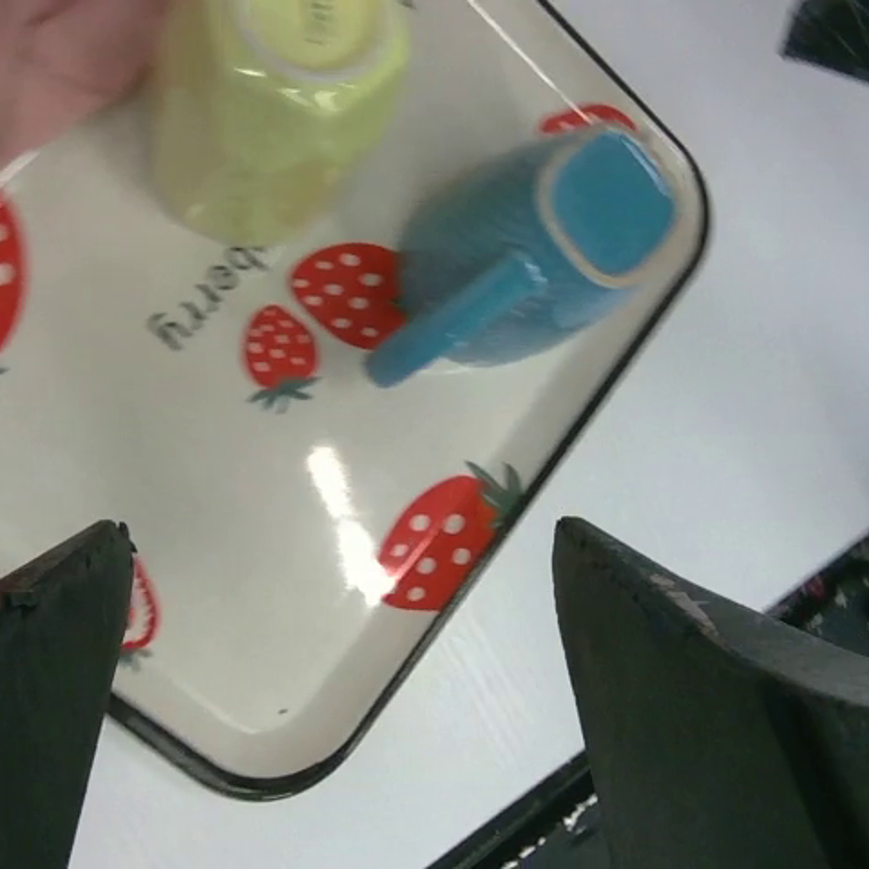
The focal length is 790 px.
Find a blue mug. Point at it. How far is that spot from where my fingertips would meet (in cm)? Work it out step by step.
Where the fingertips would meet: pixel (338, 534), depth: about 14.9 cm
Blue mug: pixel (529, 245), depth: about 25.5 cm
Forward = object depth - fingertip depth = 25.5 - 14.9 = 10.6 cm
Right of the fingertips: about 6.1 cm
Down from the fingertips: about -8.1 cm
Total distance = sqrt(forward^2 + right^2 + down^2) = sqrt(10.6^2 + 6.1^2 + (-8.1)^2) = 14.7 cm
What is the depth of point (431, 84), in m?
0.348
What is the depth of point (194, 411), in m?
0.316
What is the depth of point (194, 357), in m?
0.316
